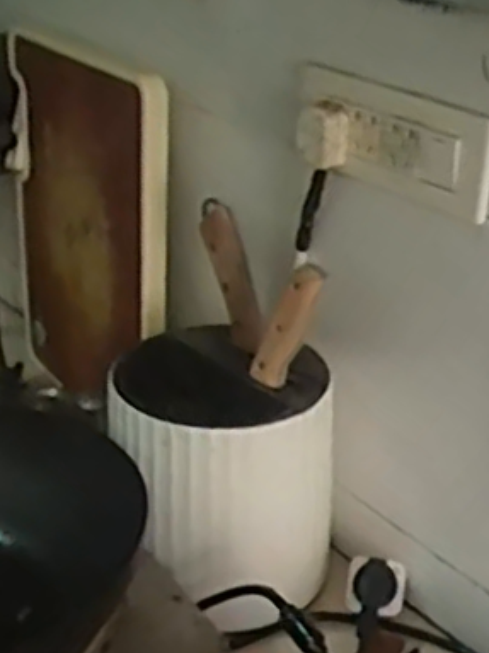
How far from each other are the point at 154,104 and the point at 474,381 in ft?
1.25

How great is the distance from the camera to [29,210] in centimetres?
114.3

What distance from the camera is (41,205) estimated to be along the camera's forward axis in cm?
112.3

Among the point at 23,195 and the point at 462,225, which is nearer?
the point at 462,225

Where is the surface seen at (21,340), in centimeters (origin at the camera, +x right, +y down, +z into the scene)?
(-27.4, 1.8, 125.1)

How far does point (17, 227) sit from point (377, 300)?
54.2cm

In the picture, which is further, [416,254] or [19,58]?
[19,58]

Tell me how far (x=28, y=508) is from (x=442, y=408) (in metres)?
0.34

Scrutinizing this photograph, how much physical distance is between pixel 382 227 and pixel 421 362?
111mm

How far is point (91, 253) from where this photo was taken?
105.8cm

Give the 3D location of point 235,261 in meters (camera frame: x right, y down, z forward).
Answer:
(-0.007, -0.056, 0.868)

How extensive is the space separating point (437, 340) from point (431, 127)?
0.566 feet

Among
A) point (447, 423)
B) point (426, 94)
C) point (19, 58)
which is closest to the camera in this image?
point (426, 94)

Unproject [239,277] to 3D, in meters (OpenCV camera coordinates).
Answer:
(-0.004, -0.041, 0.847)

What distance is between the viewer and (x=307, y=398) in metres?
0.78

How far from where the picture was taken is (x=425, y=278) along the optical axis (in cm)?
75.1

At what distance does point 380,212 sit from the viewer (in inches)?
29.84

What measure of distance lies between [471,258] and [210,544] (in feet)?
0.99

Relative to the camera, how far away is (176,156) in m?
0.91

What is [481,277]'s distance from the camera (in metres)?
0.71

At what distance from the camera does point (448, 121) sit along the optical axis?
66.7cm

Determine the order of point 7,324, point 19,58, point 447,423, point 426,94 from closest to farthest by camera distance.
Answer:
point 426,94
point 447,423
point 19,58
point 7,324

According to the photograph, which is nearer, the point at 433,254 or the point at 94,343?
the point at 433,254
